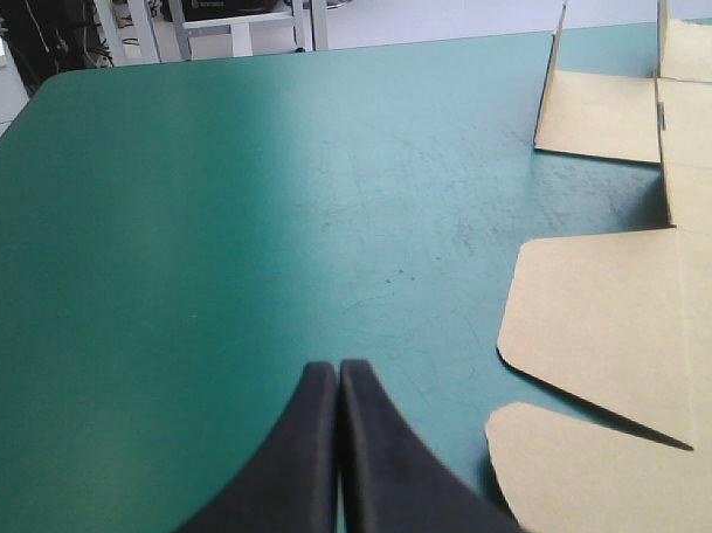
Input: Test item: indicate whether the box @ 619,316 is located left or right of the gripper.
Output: right
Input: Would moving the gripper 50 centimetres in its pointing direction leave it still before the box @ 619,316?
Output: no
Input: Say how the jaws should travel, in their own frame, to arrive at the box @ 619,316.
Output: right 17.5 centimetres, down 9.1 centimetres and forward 21.6 centimetres
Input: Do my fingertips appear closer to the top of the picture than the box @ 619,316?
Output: no
